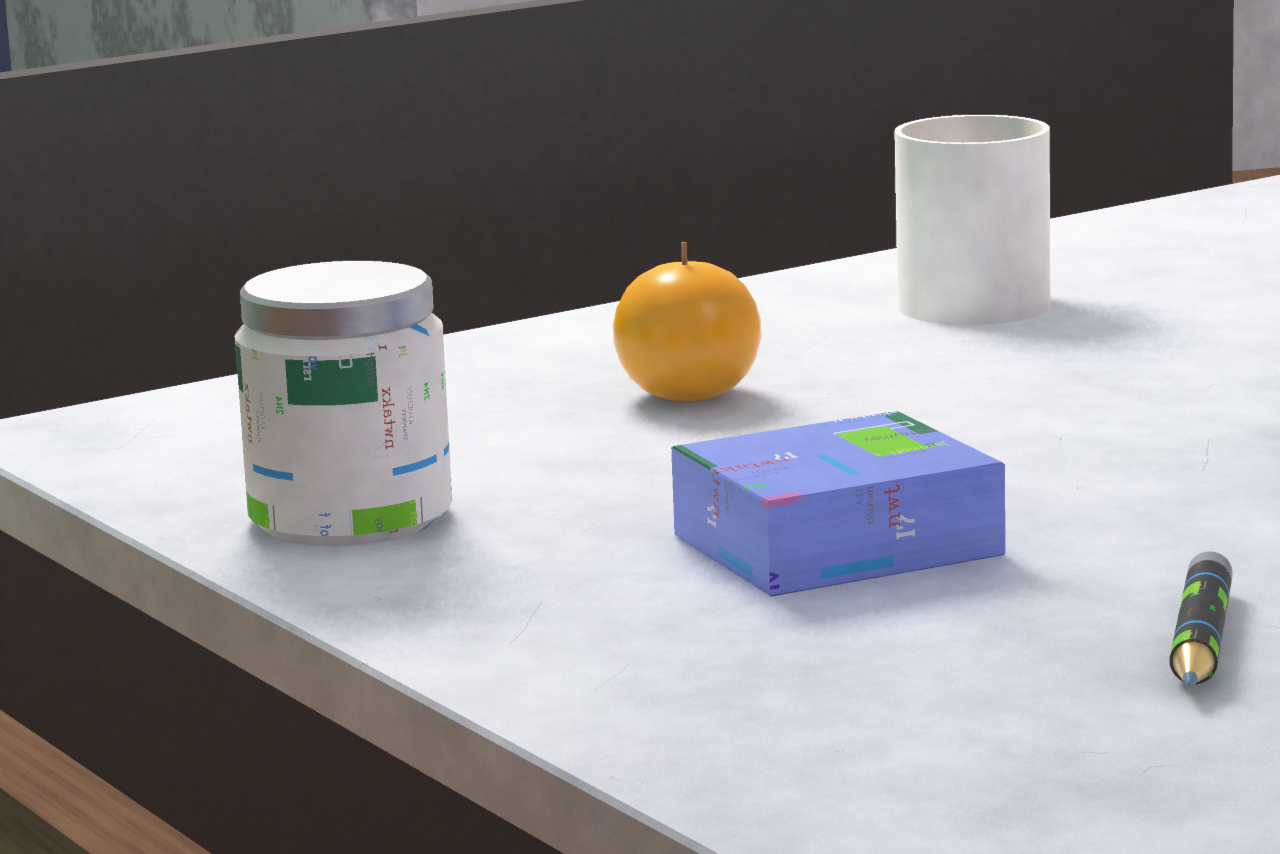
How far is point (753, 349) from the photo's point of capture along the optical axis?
153.1 cm

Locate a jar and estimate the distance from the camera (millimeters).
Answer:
(343, 403), 1334 millimeters

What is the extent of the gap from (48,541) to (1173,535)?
47.4cm

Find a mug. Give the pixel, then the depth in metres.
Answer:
[973,219], 1.647 metres

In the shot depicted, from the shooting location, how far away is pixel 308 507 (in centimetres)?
134.7

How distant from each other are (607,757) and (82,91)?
0.772 metres

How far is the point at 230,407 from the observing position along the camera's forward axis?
5.138 feet

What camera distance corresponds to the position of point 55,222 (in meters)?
1.789

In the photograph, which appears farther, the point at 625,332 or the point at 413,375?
the point at 625,332

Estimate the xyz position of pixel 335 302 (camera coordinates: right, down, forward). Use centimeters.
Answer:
(-11.8, -4.8, 132.8)

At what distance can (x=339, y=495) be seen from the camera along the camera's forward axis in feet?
4.408

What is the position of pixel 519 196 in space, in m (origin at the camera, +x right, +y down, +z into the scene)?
(-0.069, -0.131, 1.944)

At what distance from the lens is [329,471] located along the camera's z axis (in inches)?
52.79

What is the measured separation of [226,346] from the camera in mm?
1860

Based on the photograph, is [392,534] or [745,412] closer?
[392,534]

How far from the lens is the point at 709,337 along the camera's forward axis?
1.512 metres

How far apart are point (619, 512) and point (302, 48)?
0.550m

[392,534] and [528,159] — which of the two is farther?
[528,159]

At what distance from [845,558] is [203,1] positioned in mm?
1919
